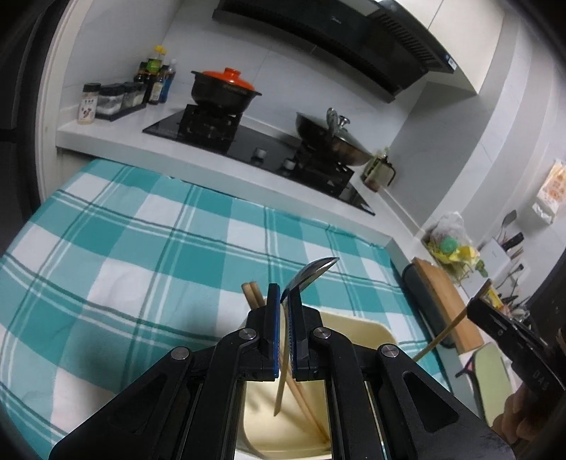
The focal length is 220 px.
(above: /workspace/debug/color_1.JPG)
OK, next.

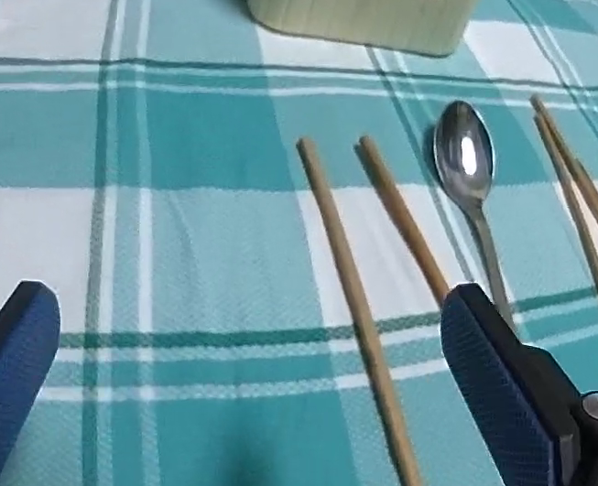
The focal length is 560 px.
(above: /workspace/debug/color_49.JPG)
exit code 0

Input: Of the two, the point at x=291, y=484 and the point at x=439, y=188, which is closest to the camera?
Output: the point at x=291, y=484
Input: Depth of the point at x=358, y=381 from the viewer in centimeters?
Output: 23.1 centimetres
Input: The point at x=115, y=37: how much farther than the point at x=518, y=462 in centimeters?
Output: 23.6 centimetres
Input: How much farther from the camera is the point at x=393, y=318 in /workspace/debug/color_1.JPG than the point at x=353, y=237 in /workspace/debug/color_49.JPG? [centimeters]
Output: 14.3 centimetres
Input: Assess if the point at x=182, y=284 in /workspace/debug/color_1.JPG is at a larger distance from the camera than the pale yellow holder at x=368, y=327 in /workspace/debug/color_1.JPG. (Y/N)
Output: Y
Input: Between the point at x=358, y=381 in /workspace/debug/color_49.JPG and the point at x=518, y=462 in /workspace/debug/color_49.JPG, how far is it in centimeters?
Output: 15.0 centimetres
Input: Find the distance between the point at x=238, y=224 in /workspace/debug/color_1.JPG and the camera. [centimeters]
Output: 42.7 centimetres
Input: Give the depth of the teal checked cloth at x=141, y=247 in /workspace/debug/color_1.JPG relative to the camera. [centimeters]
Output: 28.0 centimetres
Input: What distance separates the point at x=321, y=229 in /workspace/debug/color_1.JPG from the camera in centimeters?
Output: 56.1 centimetres
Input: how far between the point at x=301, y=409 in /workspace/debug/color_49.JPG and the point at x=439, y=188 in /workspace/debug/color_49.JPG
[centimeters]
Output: 15.2 centimetres
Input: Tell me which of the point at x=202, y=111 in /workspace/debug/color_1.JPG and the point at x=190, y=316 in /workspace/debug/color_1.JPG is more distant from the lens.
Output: the point at x=202, y=111 in /workspace/debug/color_1.JPG
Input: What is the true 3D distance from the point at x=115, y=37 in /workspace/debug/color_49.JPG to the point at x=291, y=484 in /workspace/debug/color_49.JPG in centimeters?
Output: 27.2 centimetres
